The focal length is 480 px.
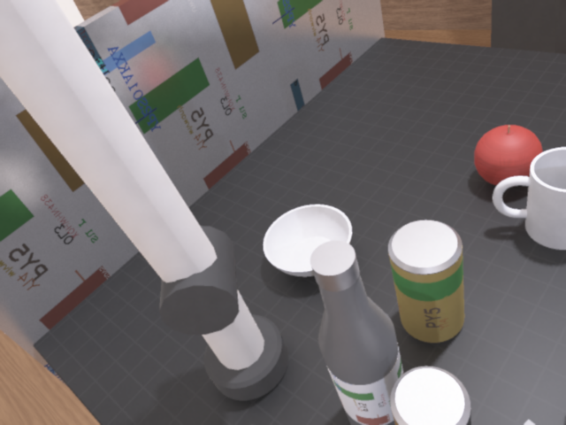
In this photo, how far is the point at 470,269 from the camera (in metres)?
0.555

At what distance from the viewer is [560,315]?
487 mm

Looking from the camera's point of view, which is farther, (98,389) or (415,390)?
(98,389)

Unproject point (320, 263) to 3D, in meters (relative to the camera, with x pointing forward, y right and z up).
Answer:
(0.314, 0.024, -0.033)

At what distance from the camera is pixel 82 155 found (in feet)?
1.031

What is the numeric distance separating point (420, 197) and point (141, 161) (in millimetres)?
432

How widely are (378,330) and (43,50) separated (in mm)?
282

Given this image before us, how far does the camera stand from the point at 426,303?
1.485ft

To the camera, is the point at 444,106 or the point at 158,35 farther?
the point at 444,106

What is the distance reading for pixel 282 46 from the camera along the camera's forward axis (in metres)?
0.828

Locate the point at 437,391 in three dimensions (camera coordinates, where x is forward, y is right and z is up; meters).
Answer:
(0.331, 0.106, -0.123)

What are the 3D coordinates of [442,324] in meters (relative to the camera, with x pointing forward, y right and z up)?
(0.475, 0.157, -0.110)

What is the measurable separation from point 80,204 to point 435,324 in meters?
0.469

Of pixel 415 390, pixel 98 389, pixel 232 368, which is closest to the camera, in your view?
pixel 415 390

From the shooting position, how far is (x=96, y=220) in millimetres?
669

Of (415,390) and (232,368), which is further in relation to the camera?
(232,368)

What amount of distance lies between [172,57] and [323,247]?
0.467 m

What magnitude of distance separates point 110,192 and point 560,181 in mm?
496

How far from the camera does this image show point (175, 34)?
2.200 feet

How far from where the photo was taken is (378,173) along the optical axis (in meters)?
0.719

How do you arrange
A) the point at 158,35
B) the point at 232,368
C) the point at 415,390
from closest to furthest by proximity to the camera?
1. the point at 415,390
2. the point at 232,368
3. the point at 158,35

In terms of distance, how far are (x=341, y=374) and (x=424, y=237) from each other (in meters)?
0.155

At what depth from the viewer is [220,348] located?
18.71 inches
